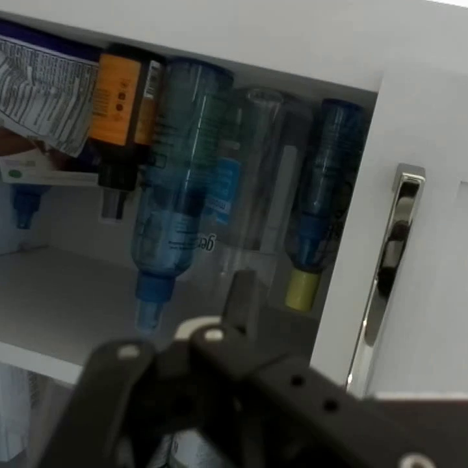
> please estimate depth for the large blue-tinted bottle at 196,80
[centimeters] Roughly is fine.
33 centimeters
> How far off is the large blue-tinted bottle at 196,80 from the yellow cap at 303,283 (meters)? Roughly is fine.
0.18 meters
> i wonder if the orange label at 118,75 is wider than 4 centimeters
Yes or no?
No
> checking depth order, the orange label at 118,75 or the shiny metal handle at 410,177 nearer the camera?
The shiny metal handle
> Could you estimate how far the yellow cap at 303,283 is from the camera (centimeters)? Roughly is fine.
41 centimeters
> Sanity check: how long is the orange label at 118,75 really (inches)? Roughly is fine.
2 inches
